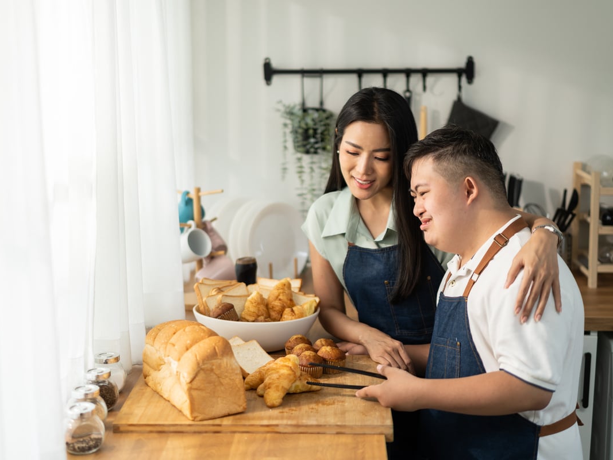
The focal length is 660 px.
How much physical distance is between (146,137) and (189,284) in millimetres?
907

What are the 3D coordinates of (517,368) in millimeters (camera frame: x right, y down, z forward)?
(358, 235, 1112)

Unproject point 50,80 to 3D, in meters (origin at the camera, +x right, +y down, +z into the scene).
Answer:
(-0.49, -0.29, 1.25)

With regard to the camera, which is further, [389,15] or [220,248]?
[389,15]

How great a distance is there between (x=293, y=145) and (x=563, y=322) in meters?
2.01

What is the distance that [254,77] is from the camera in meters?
2.97

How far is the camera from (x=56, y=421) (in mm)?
1004

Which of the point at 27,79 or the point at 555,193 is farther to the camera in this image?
the point at 555,193

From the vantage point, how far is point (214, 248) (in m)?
2.36

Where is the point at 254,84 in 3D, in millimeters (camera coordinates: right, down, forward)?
(-235, -661, 2975)

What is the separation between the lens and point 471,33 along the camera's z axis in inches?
113

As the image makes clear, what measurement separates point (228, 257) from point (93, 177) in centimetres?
103

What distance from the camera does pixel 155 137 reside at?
1.75m

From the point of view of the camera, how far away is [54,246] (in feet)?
4.18

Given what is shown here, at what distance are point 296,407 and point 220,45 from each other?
2.07 metres

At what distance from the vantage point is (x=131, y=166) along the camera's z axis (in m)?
1.56

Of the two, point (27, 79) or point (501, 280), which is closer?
point (27, 79)

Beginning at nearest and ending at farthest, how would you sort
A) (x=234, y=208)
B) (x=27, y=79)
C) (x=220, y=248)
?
(x=27, y=79), (x=220, y=248), (x=234, y=208)

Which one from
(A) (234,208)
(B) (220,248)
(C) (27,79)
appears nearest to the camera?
(C) (27,79)

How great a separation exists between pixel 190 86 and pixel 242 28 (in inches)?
13.7

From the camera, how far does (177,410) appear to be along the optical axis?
50.4 inches

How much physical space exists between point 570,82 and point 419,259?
1663 millimetres

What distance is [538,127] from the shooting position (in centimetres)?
292
